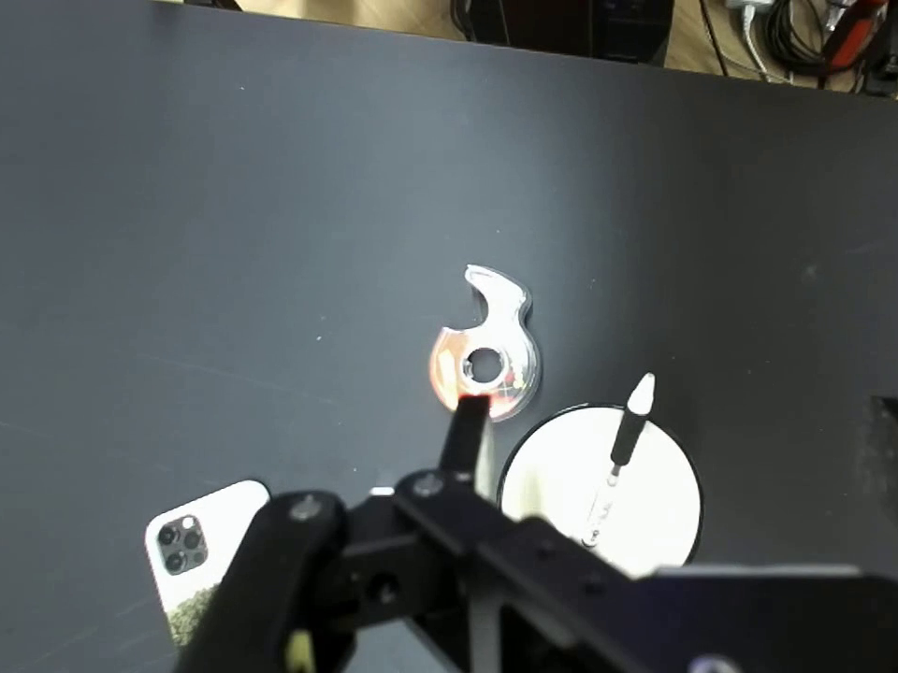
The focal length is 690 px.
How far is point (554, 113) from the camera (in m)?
0.448
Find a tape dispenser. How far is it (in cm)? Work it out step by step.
Position in the image: (501, 347)
Edge pixels: (444, 328), (540, 369)
Apparent span = sqrt((540 - 444)^2 + (369 - 328)^2) = 104 px
Real span: about 6.3 cm
Depth = focal length * real span / apparent span = 690 * 6.3 / 104 = 41.8 cm
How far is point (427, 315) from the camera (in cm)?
43.0
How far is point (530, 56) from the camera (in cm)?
45.6
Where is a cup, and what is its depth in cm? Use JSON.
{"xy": [665, 491], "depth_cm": 32.3}
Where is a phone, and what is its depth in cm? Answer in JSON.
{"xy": [203, 547], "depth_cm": 40.6}
